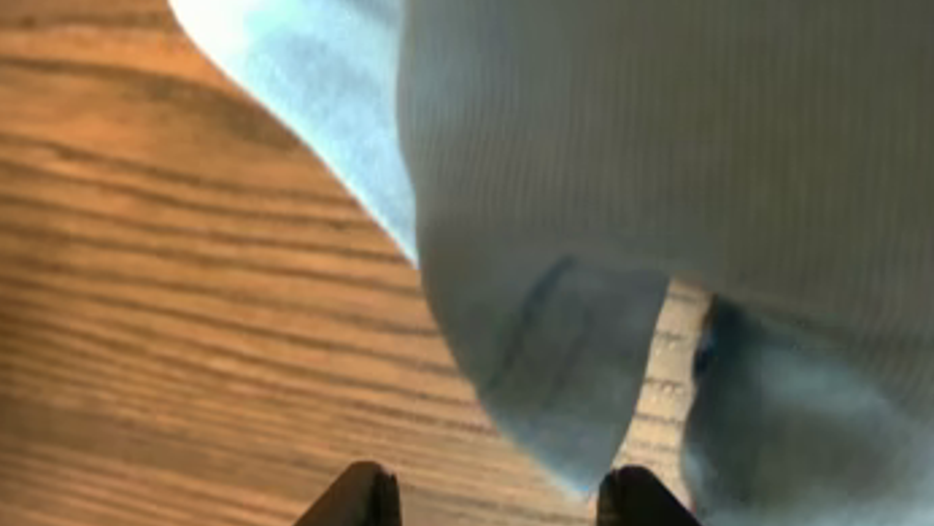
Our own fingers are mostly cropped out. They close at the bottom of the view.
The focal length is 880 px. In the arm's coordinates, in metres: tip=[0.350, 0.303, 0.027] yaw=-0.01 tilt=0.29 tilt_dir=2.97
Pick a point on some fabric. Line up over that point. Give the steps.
Fabric: at (830, 14)
Where the gripper would land: (543, 391)
Offset right in the picture ~ 0.029 m
Offset up in the picture ~ 0.050 m
Picture right, in the arm's axes = (cos(yaw), sin(yaw)) = (cos(-0.01), sin(-0.01)) = (1.000, -0.010)
Picture up, in the arm's axes = (-sin(yaw), cos(yaw)) = (0.010, 1.000)
Move = offset right * picture right + offset up * picture up = 0.029 * (1.000, -0.010) + 0.050 * (0.010, 1.000) = (0.030, 0.050) m
New position = tip + move = (0.350, 0.303) + (0.030, 0.050) = (0.380, 0.353) m
Length of the move = sqrt(0.030**2 + 0.050**2) = 0.058 m
Lined up to begin with (within 0.02 m)? 0.058 >= 0.02, so no
